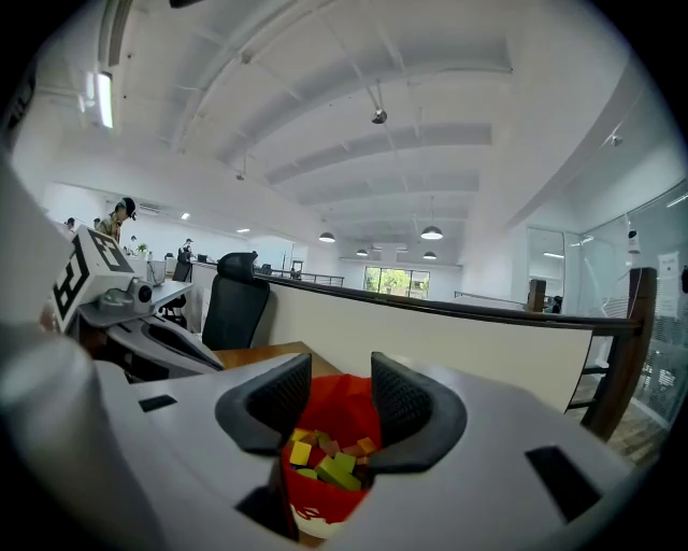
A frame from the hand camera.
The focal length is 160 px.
The distance from the camera to the spot at pixel (309, 150) comes out to 9.6 feet.
Of the spot at pixel (435, 329) and the spot at pixel (479, 184), the camera is closer to the spot at pixel (435, 329).
The estimated distance from the spot at pixel (479, 184) to the spot at pixel (309, 150) is 12.8 feet.
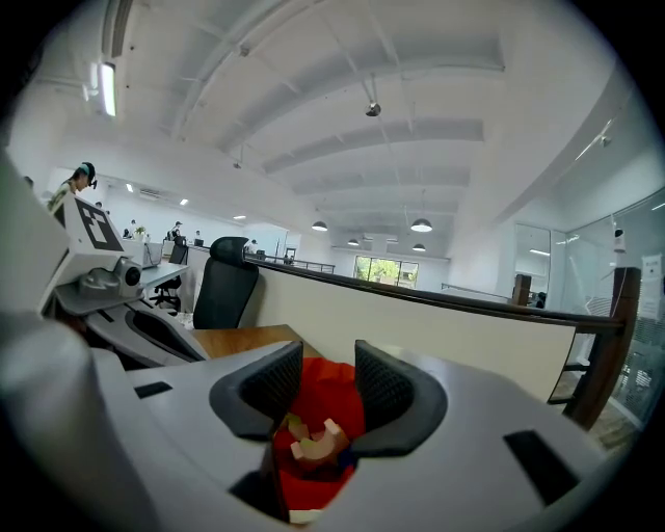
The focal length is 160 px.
The distance from the camera to the red container at (330, 400) comes out to 0.6 feet.
Of the spot at pixel (271, 369) and the spot at pixel (407, 200), the camera is closer to the spot at pixel (271, 369).
The estimated distance from the red container at (330, 400) to the spot at pixel (341, 320) is 1.4 feet.
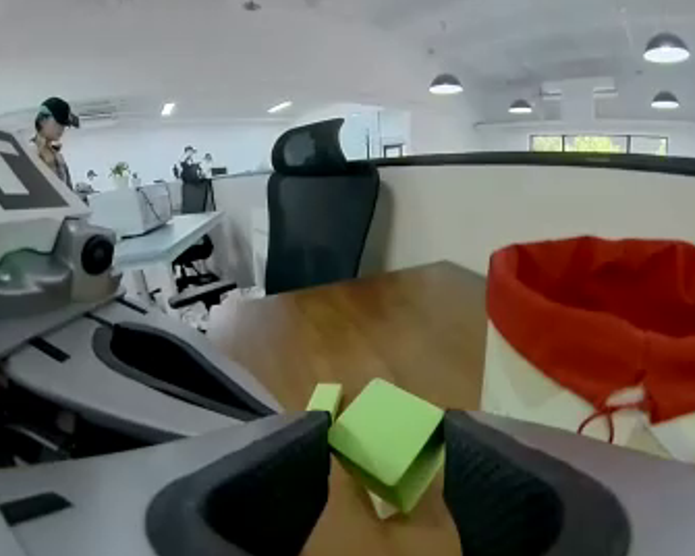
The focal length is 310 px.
The distance from the camera to the green block at (391, 436) comes out to 0.3 feet.
Of the spot at pixel (187, 430) and the spot at pixel (121, 216), the camera is closer to the spot at pixel (187, 430).
The estimated distance from the spot at pixel (187, 430) to the green block at (391, 436) is 0.2 feet.
